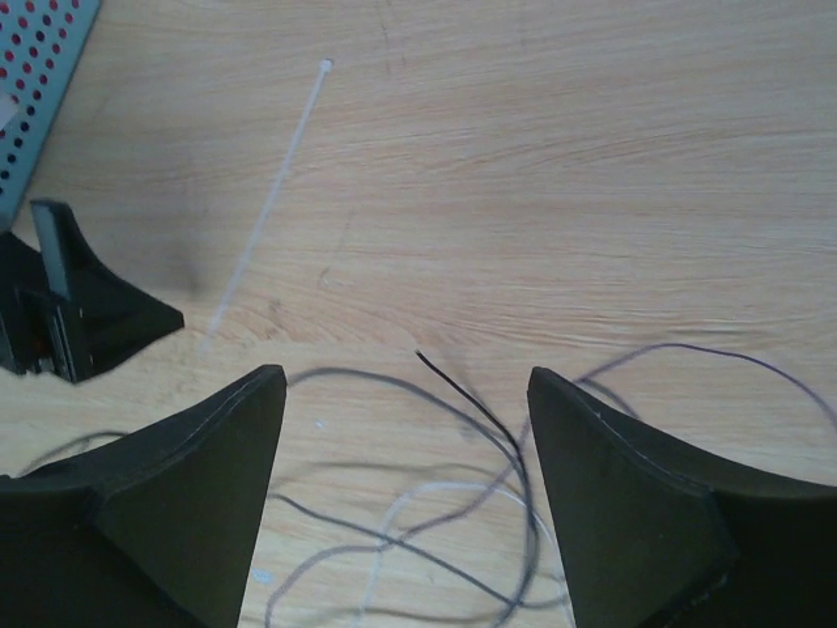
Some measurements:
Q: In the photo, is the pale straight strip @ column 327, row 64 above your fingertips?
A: Yes.
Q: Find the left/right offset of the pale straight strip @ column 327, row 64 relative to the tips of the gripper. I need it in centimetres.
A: Roughly 6.9 centimetres left.
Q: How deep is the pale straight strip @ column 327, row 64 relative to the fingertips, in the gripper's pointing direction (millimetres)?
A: 328 millimetres or so.
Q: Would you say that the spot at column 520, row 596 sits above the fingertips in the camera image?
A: No.
